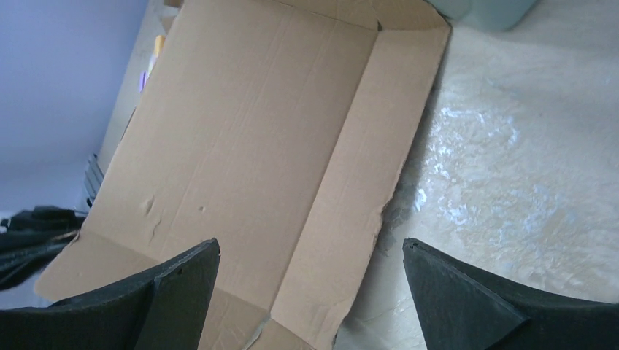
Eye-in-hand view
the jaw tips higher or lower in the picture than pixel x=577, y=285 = higher
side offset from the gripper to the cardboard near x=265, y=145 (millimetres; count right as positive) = -40
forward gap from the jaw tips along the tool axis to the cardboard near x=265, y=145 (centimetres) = 12.3
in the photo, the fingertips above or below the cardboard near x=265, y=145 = below
